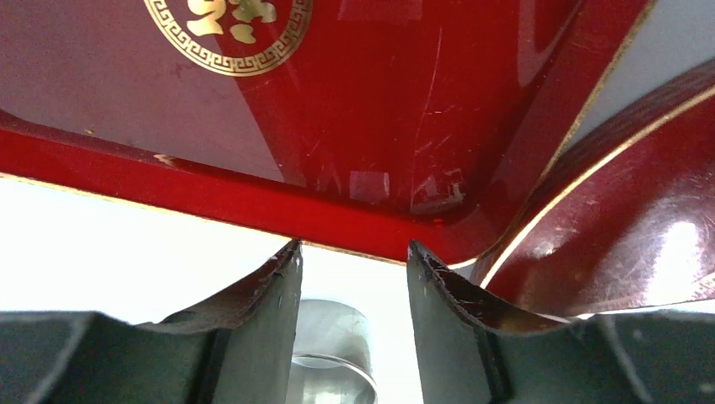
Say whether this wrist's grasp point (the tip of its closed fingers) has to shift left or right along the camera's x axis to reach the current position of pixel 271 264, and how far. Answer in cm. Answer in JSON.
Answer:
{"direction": "left", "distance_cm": 2.6}

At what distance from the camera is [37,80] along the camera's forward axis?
0.134 meters

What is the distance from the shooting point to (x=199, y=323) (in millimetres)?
63

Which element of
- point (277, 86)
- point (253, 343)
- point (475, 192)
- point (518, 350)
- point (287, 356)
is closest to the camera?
point (518, 350)

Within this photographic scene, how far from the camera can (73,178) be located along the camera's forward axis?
0.451 feet

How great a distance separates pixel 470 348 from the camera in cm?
6.5

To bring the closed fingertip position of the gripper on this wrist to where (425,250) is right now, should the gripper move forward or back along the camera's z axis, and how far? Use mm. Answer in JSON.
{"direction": "back", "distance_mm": 19}

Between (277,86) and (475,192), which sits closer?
(277,86)

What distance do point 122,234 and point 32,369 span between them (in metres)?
0.170

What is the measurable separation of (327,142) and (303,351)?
98 millimetres

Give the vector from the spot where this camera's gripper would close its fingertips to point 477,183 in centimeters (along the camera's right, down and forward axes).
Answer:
(5.0, -2.7, 0.1)

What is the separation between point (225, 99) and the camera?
0.135m

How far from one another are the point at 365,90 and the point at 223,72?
5.1cm

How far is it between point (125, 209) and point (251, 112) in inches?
3.32

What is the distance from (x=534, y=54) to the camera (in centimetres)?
12.0

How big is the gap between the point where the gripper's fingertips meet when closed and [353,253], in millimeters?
3

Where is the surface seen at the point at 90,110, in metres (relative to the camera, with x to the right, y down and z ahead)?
(-0.104, -0.036, 0.139)

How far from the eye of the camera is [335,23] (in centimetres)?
11.9

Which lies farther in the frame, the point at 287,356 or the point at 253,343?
the point at 287,356

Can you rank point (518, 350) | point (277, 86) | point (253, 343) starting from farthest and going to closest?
point (277, 86) > point (253, 343) > point (518, 350)

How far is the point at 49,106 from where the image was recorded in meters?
0.139

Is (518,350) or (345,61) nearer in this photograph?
(518,350)

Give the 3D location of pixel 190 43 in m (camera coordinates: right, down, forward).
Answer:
(-0.058, -0.055, 0.124)

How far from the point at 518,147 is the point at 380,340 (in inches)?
5.55

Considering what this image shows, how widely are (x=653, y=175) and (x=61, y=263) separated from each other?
0.914ft

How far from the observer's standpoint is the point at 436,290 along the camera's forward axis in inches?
3.68

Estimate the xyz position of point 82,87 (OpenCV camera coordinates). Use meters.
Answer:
(-0.104, -0.043, 0.134)
